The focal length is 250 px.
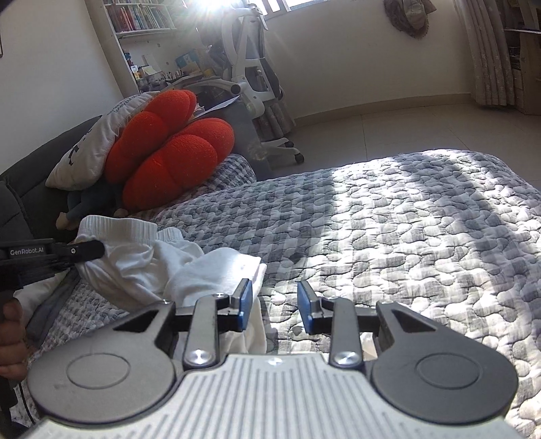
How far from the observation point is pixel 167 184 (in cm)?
54.0

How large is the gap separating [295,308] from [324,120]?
2.161m

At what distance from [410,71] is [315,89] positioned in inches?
34.06

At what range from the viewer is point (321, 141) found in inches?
67.21

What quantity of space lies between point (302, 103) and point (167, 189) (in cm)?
189.6

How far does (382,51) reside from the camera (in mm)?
1559

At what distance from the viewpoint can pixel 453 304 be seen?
151 millimetres

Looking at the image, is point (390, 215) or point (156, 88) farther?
point (156, 88)

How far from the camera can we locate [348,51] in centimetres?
165.4

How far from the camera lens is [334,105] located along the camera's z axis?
6.548ft

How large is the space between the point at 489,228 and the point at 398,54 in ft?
6.891

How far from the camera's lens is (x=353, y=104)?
193.9 cm

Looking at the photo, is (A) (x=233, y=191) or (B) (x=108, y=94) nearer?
(A) (x=233, y=191)

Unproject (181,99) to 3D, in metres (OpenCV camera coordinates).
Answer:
(-0.245, -0.332, 0.582)

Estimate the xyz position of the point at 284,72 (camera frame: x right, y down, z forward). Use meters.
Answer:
(0.104, -1.336, 1.924)

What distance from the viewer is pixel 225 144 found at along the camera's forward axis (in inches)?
24.02

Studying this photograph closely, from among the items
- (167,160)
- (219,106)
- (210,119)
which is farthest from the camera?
(219,106)

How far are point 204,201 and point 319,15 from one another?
6.708ft

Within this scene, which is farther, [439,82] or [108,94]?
[439,82]

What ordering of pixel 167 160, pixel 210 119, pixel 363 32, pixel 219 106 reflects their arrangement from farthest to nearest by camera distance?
pixel 363 32 → pixel 219 106 → pixel 210 119 → pixel 167 160

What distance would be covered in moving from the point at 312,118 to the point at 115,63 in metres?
1.660

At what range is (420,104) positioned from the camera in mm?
1700

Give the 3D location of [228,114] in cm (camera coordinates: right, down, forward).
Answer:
(-14.6, -35.5, 75.4)
